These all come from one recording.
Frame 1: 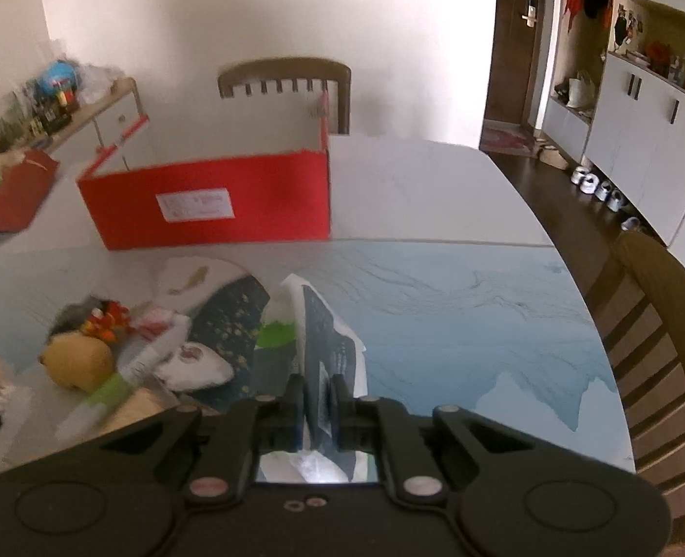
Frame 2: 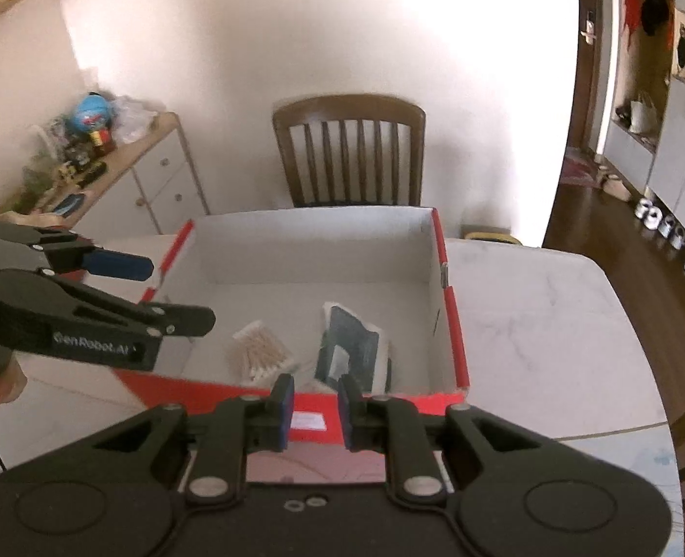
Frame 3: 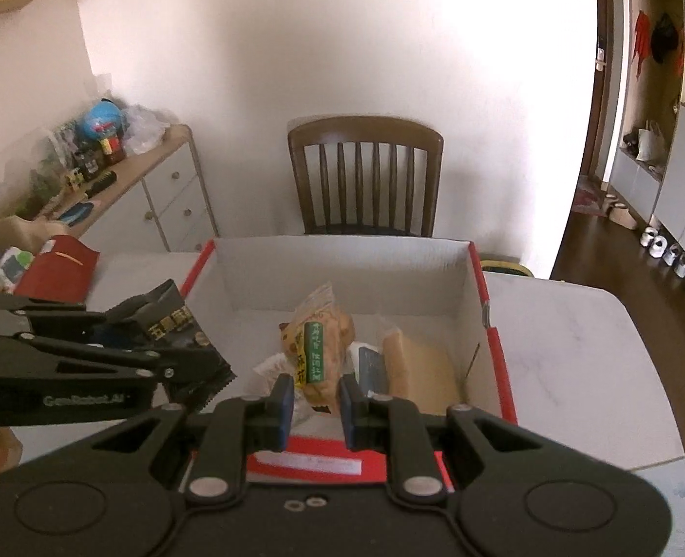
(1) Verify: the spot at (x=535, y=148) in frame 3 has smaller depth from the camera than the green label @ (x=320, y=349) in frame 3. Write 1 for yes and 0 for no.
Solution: 0
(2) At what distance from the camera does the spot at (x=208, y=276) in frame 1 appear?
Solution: About 34.5 cm from the camera.
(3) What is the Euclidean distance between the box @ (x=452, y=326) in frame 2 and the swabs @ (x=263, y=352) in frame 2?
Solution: ~19.0 cm
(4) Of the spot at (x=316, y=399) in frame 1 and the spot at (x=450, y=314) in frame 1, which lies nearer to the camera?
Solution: Closer: the spot at (x=316, y=399) in frame 1
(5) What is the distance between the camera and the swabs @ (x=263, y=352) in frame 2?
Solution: About 34.8 cm.
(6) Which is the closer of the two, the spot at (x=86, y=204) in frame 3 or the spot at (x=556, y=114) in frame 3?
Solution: That's the spot at (x=86, y=204) in frame 3.
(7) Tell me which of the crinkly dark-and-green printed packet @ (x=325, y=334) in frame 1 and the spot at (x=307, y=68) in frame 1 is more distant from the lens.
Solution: The spot at (x=307, y=68) in frame 1 is more distant.
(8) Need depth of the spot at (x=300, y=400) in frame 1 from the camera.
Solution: Roughly 10.2 cm.
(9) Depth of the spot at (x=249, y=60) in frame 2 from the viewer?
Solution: The depth is 89.7 cm.
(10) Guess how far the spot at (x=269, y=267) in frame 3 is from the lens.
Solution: 38.3 cm.
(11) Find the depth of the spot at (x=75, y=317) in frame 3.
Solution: The camera is 16.7 cm from the spot at (x=75, y=317) in frame 3.
